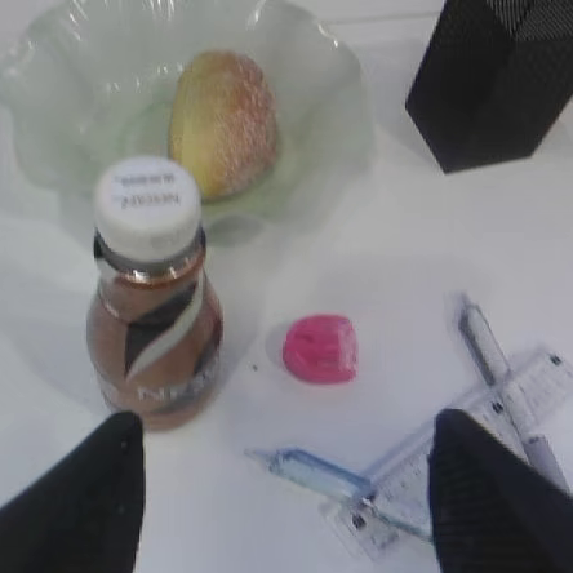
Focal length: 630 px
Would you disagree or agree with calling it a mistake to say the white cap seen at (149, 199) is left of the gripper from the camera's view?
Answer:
Disagree.
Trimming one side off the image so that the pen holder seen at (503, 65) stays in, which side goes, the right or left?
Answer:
Left.
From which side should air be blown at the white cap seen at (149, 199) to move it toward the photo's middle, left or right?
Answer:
Left.
